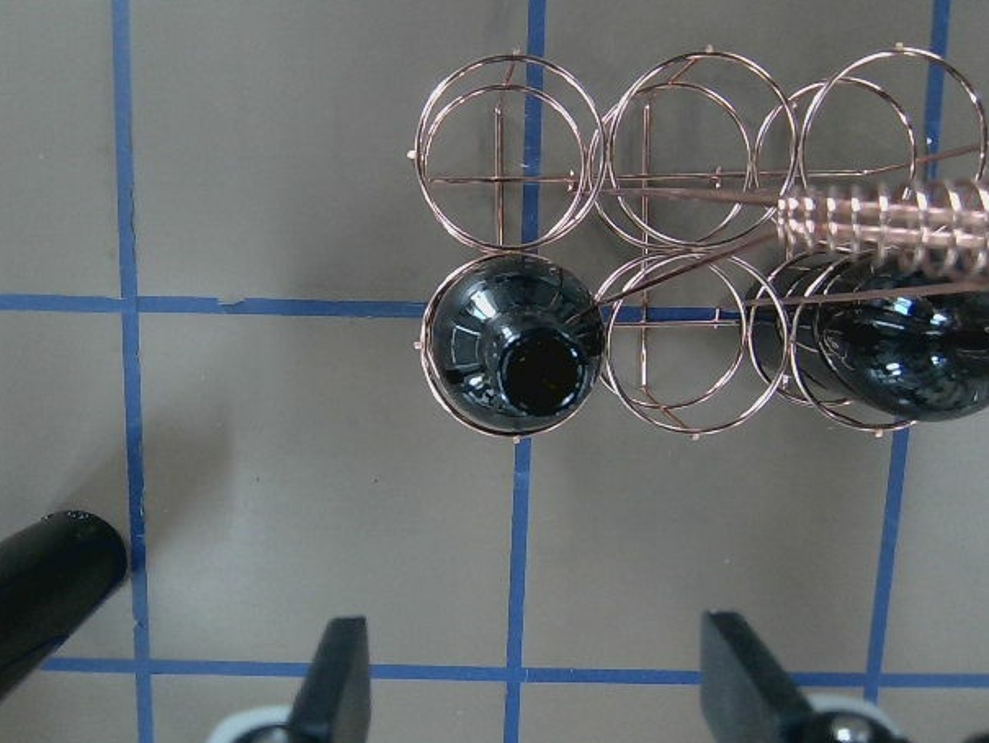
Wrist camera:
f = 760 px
How much more forward travel do the fingers need to be level with the bottle at column 514, row 336? (Unit: cm)
=> 6.0 centimeters.
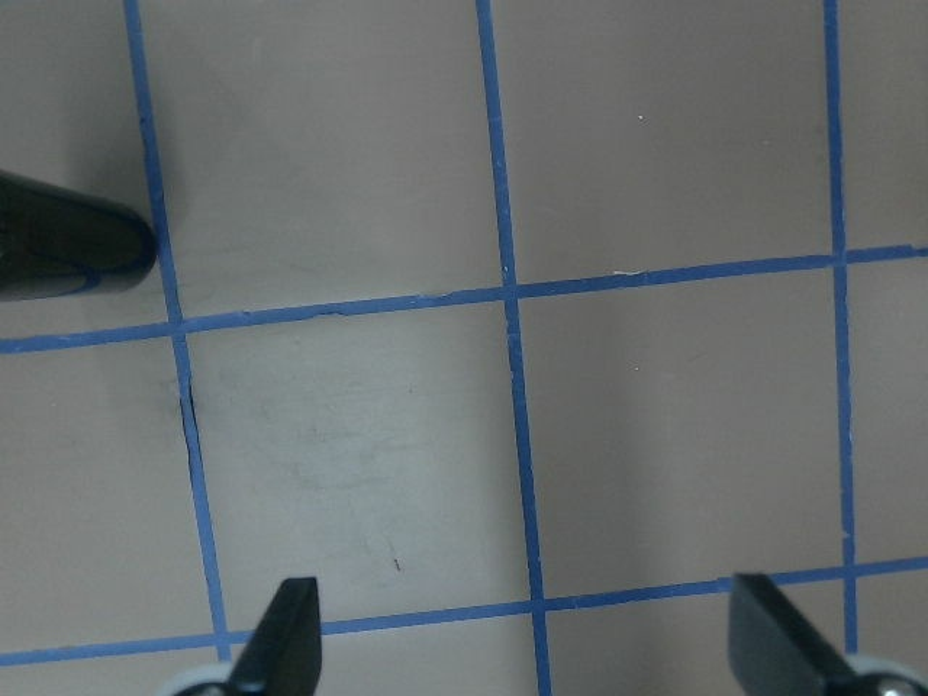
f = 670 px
How much more forward travel do the fingers need to be level with the bottle at column 68, row 242? (Unit: cm)
=> 22.7 centimeters.
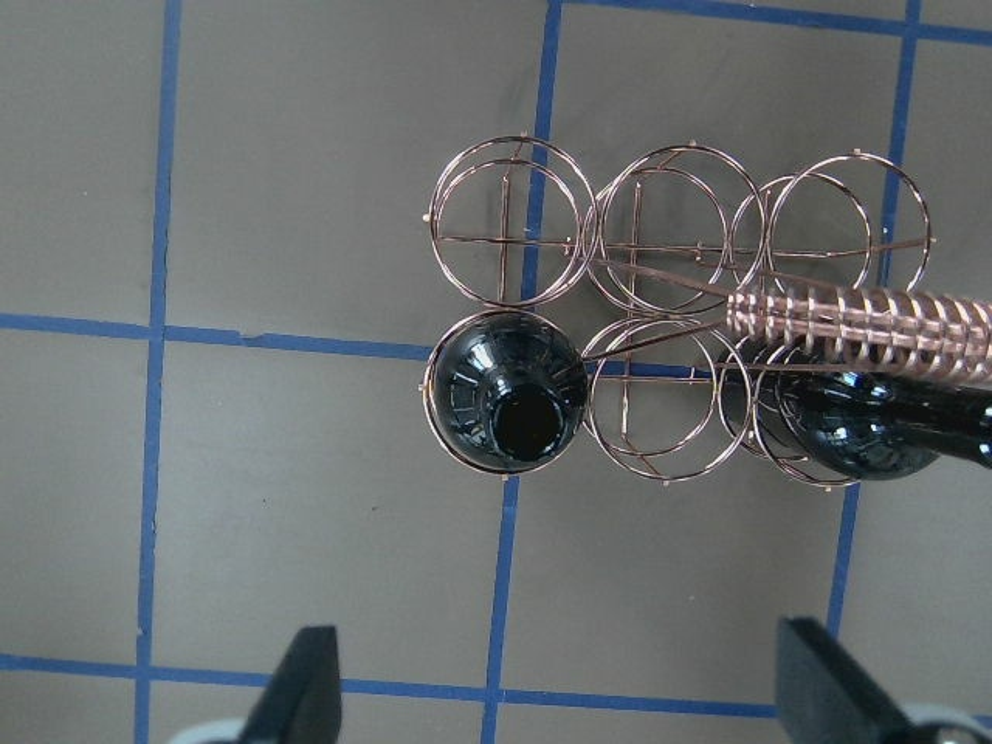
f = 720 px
How much more forward travel do the fingers need to be level with the bottle at column 507, row 383? (Unit: cm)
=> 8.3 centimeters.
